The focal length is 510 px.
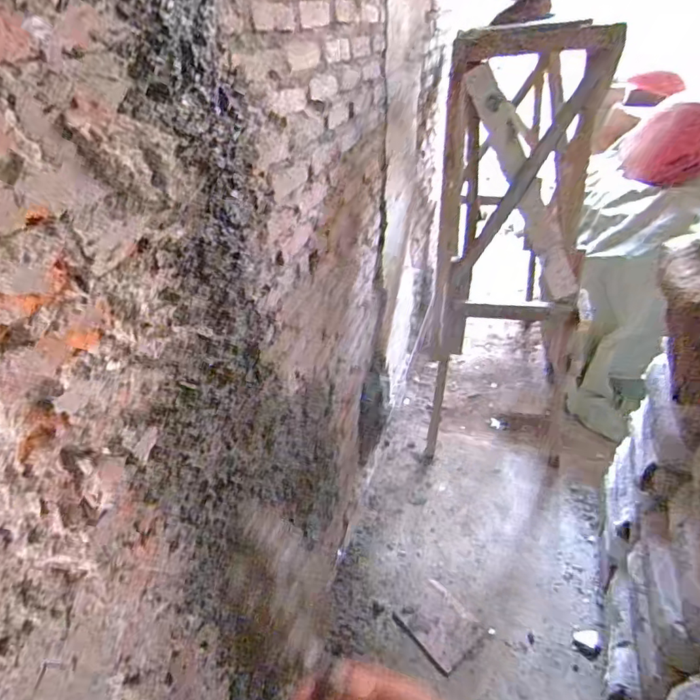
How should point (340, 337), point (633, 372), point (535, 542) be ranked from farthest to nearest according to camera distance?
point (633, 372), point (535, 542), point (340, 337)

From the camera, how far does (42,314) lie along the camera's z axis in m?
0.447

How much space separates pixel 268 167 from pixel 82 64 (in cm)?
38.8

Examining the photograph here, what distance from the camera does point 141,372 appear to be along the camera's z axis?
0.590 meters

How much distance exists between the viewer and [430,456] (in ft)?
6.756

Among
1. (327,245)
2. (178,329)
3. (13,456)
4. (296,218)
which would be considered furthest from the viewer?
(327,245)

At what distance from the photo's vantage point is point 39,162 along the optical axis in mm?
419

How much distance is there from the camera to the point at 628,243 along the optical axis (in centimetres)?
214.8

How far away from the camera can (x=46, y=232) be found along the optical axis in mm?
439

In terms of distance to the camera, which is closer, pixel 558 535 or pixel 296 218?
pixel 296 218

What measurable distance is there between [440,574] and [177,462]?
48.19 inches

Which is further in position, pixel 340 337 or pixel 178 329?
pixel 340 337

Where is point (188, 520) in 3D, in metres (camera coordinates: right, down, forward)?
(-0.240, 0.252, 0.748)

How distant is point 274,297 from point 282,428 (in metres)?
0.287

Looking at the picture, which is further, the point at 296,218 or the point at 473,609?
the point at 473,609

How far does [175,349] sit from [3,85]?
1.091 ft

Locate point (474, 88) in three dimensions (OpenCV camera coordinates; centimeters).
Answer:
(36.9, -77.5, 152.4)

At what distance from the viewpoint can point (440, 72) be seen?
2.135m

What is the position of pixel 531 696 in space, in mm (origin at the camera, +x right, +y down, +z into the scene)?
(468, 894, 1315)

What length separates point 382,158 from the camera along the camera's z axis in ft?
4.904

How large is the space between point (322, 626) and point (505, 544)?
67.0cm

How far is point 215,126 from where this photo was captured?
63.8cm

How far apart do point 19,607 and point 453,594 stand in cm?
138.7
